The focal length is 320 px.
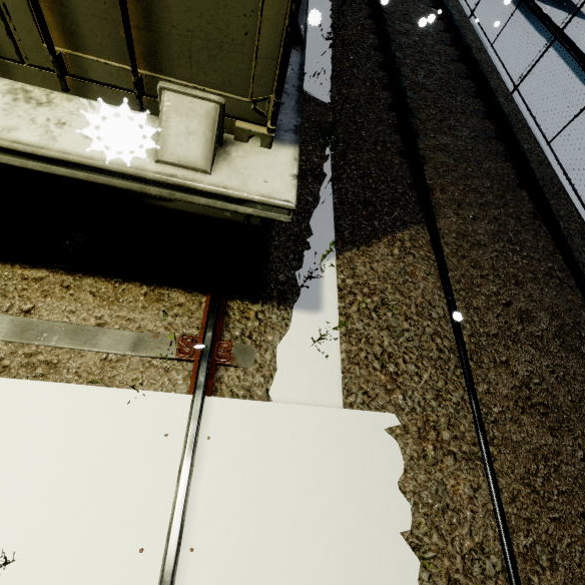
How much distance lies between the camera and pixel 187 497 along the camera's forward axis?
6.78 feet

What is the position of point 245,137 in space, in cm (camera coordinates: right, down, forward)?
(-26, -88, 184)

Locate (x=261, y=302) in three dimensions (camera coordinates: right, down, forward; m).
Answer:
(-0.30, 0.09, 3.14)

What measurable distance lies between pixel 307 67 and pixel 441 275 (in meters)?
4.37

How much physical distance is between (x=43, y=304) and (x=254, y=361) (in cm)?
182

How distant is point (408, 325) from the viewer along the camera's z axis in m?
3.25

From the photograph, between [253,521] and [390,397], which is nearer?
[253,521]

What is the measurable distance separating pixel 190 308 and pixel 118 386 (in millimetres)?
848

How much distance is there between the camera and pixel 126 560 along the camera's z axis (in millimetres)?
1928

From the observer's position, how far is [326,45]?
621 cm

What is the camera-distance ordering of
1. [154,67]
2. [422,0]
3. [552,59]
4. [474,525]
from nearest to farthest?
[154,67], [474,525], [422,0], [552,59]

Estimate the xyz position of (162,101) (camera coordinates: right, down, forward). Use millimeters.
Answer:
(-629, -926, 1568)

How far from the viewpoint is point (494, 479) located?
2.60 metres

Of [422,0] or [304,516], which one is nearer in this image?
[304,516]

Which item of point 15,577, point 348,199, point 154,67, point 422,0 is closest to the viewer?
point 154,67

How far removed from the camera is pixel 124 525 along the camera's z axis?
2.00 metres

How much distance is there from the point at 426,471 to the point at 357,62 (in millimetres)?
6752

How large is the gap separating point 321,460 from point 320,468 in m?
0.06

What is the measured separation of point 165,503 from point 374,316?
2.34 metres

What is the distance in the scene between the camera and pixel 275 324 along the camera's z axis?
3090 millimetres

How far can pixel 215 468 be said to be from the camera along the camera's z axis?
2.28 meters

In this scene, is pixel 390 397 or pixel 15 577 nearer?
pixel 15 577

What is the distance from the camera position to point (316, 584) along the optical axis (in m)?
2.09
